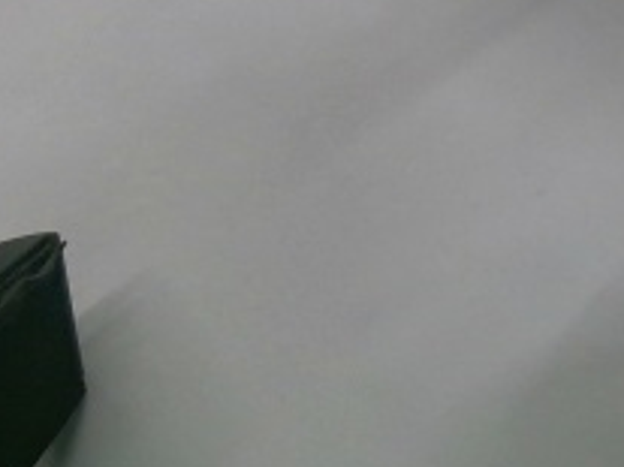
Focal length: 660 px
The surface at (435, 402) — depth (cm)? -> Depth: 9.3 centimeters.
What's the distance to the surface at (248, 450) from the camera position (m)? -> Somewhere near 0.092 meters.
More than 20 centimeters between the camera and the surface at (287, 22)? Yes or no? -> no
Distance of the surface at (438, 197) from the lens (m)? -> 0.108 meters or so.
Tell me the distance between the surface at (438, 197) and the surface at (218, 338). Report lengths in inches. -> Best guess: 1.7 inches.
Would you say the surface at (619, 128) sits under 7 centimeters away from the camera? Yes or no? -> no
